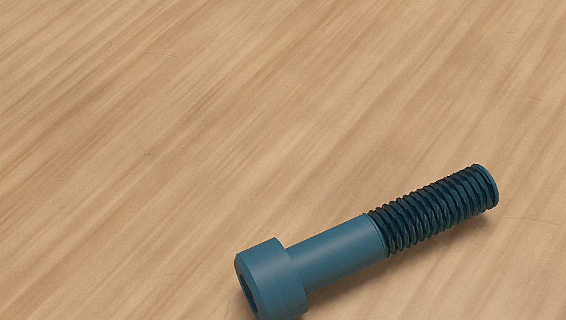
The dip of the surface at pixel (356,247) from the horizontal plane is 39°.
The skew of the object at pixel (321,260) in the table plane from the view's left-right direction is 26°.
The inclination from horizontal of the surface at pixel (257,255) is 17°.
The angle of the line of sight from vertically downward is 42°.
